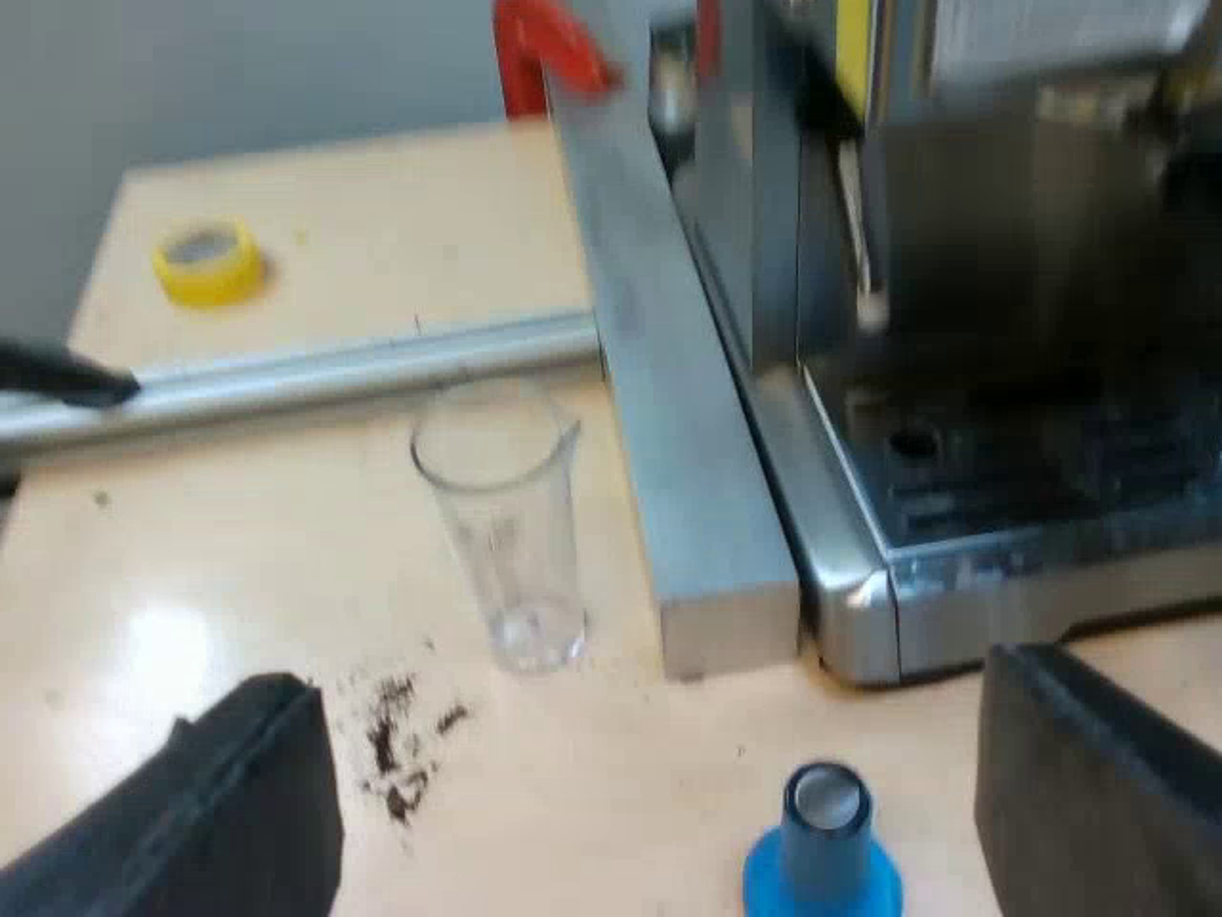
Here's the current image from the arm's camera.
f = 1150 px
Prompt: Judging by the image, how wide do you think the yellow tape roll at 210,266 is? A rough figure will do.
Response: About 54mm across.

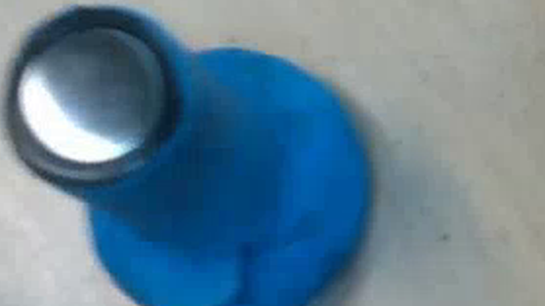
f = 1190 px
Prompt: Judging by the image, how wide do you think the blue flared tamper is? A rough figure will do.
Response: About 45mm across.

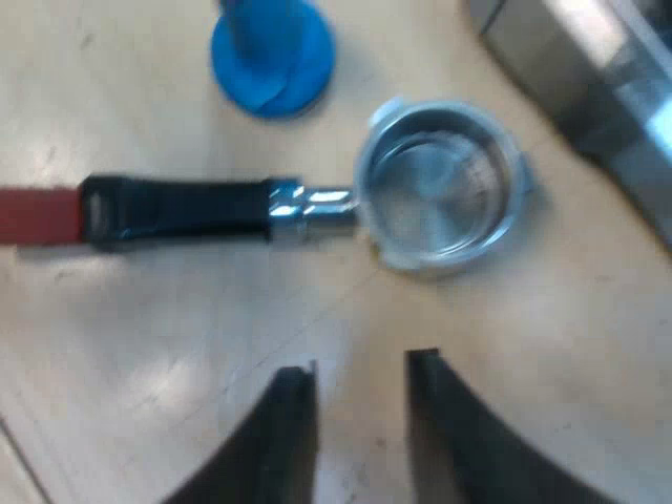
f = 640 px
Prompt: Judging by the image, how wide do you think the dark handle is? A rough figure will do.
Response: About 20mm across.

